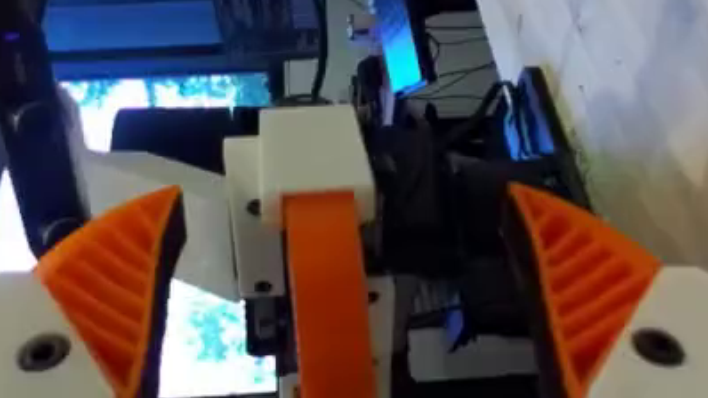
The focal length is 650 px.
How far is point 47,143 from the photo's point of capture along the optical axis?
294 mm

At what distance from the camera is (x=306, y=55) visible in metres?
2.130

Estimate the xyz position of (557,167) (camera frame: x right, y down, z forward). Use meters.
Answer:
(0.125, -0.019, 0.402)

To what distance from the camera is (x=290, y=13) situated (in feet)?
6.363

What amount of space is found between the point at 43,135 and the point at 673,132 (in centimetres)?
28.6

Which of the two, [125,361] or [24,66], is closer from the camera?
[125,361]

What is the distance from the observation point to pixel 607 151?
0.361 metres

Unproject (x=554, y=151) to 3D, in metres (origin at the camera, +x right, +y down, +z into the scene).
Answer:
(0.124, -0.030, 0.409)

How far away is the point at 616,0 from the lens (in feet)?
1.111

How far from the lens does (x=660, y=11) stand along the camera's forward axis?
298mm

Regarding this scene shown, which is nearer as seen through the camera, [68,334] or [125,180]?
[68,334]

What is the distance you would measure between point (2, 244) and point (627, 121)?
2.626 meters

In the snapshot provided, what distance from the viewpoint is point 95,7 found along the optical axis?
3.187 m

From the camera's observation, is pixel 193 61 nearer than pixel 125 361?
No

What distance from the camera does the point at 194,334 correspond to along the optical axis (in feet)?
8.213

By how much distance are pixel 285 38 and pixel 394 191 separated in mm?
1781

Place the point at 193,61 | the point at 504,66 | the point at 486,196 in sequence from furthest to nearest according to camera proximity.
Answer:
the point at 193,61, the point at 504,66, the point at 486,196

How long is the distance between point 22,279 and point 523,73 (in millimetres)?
389

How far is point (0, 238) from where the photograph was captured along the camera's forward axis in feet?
8.183

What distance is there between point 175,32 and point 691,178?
10.527 feet

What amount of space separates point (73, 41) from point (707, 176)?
11.055 feet

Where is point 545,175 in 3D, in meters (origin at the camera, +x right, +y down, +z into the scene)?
(0.117, -0.015, 0.402)

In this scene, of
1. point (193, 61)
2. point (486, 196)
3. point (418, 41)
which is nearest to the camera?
point (486, 196)
